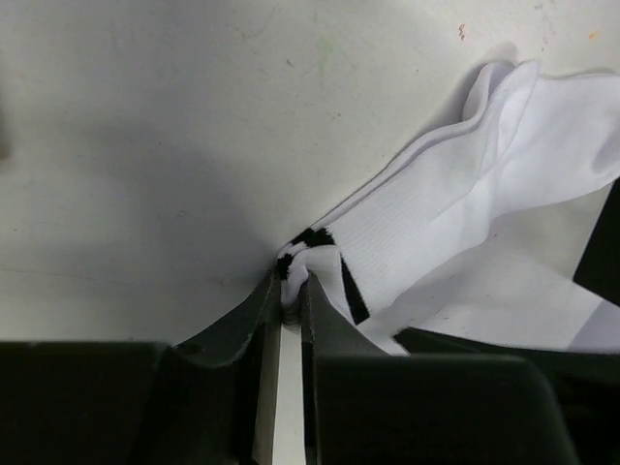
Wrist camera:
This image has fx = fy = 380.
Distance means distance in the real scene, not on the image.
- distance from pixel [599, 158] to pixel [550, 232]: 8.0 cm
- distance from pixel [94, 84] to pixel [554, 32]: 19.9 cm
- distance from pixel [521, 34] to pixel [60, 282]: 20.2 cm
- depth of pixel [60, 282]: 10.8 cm
- pixel [521, 34] distance to camera: 16.5 cm
- camera range to pixel [550, 232]: 30.6 cm
- which farther pixel [15, 195] or pixel [554, 32]: pixel [554, 32]
